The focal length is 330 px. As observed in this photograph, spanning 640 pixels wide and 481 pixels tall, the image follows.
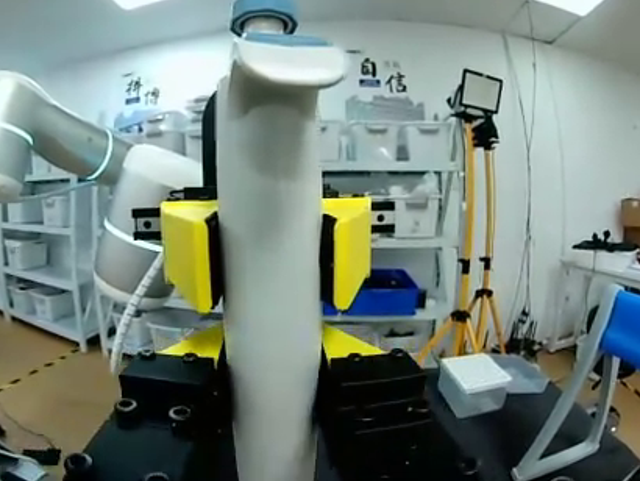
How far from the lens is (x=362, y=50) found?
2.217 m

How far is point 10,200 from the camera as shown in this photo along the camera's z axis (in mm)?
316

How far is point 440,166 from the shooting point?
1733 mm

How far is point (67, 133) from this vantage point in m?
0.389

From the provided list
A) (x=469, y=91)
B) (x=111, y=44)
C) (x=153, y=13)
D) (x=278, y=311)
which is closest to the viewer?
(x=278, y=311)

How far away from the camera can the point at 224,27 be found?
222.9 centimetres

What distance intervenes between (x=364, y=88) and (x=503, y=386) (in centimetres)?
223.0

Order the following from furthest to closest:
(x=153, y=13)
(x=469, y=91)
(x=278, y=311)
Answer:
(x=153, y=13) > (x=469, y=91) > (x=278, y=311)

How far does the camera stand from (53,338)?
79.87 inches

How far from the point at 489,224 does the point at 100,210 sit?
267.7 cm

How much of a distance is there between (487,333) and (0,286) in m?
4.336

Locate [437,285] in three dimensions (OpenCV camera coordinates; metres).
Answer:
(0.848, 0.328, 2.250)

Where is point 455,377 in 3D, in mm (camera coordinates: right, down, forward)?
(251, 251, 530)

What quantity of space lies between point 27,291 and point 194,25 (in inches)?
110.38

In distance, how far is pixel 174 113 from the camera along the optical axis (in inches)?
72.08

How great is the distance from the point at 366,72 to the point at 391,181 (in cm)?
87.9

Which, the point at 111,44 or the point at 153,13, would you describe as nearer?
the point at 153,13

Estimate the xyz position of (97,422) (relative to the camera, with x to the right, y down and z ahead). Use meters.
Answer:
(-1.099, 1.003, 1.236)

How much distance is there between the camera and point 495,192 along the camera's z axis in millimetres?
2262

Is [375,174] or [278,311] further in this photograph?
[375,174]

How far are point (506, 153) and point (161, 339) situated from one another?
2.844m

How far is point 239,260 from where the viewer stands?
0.277ft
